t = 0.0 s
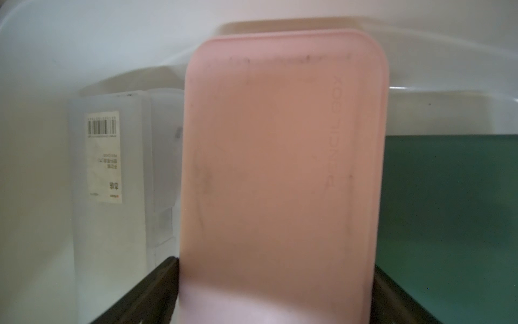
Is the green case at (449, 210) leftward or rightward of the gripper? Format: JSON {"answer": "right"}
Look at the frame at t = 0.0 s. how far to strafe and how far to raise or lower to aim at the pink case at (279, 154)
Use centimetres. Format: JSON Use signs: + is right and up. {"right_cm": 0.7, "up_cm": 5.5}
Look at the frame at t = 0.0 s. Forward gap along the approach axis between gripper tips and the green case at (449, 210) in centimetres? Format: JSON {"answer_cm": 0.7}
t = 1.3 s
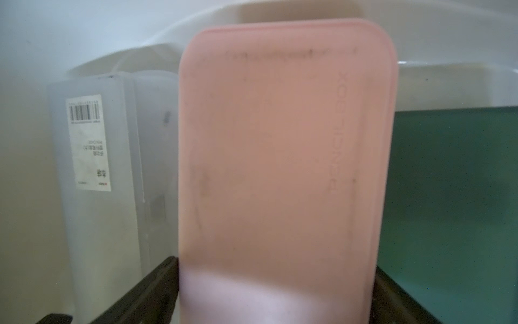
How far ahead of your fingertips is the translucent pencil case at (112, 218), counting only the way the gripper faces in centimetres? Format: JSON {"answer_cm": 3.2}
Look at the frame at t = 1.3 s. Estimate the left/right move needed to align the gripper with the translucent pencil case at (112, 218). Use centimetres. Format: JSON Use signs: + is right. {"right_cm": -10.4}
